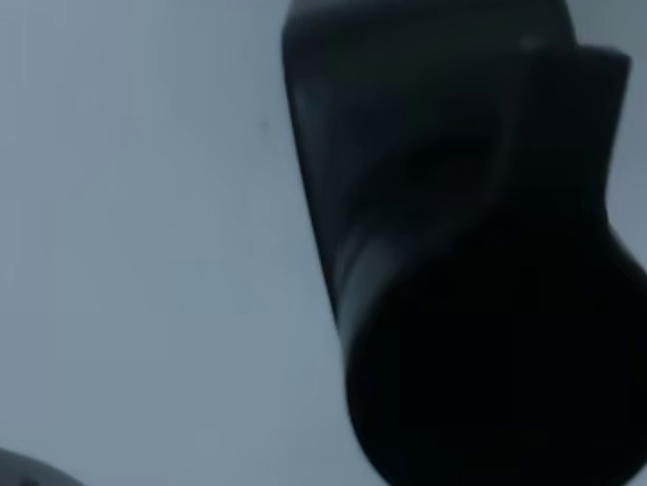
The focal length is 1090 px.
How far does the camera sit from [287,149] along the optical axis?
0.796 ft

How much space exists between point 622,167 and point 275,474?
0.112 metres

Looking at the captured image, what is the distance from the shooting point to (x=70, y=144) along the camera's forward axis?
0.241 metres

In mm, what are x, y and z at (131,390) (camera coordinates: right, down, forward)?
(-47, 36, 263)

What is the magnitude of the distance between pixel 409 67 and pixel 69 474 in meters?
0.172

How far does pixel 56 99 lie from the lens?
0.237 meters

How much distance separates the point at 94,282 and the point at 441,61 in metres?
0.137

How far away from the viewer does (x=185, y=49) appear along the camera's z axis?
23.4 centimetres

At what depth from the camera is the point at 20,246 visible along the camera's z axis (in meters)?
0.249

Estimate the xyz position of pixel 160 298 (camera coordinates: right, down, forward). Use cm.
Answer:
(-3.8, 1.3, 25.5)

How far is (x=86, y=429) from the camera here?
26.6cm

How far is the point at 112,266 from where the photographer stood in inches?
9.89

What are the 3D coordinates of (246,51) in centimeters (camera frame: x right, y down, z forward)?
(-1.6, -4.1, 23.5)

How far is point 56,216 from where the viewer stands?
246mm

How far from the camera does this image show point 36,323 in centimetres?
25.6

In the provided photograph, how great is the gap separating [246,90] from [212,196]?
25 mm

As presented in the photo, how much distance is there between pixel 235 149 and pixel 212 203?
14 mm

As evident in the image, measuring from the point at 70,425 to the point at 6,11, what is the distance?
100mm
